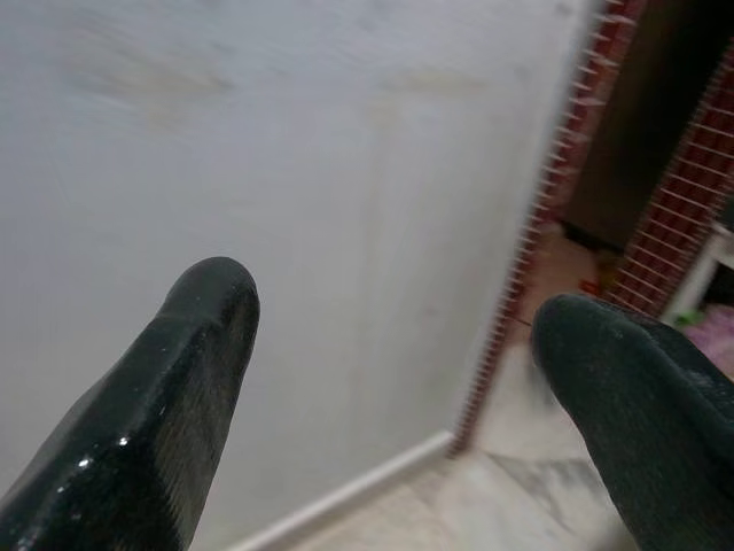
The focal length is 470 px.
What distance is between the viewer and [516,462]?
1.036 m

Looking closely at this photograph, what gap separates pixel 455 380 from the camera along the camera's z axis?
88.4 centimetres

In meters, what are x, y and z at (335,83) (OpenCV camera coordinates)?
(-0.031, -0.178, 0.430)

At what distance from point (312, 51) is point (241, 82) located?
69mm

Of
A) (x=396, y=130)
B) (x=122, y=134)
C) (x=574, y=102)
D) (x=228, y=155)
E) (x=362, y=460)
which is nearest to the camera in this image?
(x=122, y=134)

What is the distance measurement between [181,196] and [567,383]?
38.1cm

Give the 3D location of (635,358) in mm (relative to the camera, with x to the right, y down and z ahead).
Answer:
(42, 13, 73)

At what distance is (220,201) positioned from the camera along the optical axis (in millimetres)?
427

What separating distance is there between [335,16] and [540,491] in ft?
3.201

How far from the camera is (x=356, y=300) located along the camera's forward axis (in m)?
0.603

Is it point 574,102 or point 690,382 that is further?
point 574,102

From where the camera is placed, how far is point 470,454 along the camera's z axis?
1.043 m

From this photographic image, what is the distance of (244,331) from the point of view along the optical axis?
0.092 meters

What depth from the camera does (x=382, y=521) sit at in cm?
90.0

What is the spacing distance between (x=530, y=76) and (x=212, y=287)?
23.04 inches

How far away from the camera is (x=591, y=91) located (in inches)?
23.89

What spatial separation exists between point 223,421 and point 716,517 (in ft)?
0.243

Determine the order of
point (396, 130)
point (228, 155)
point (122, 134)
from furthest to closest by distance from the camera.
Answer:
1. point (396, 130)
2. point (228, 155)
3. point (122, 134)

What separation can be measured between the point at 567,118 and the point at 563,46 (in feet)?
0.302

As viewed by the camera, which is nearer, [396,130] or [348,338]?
[396,130]

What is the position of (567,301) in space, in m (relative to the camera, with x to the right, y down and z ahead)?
(0.041, 0.005, 0.096)

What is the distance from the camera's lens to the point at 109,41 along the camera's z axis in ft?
1.035
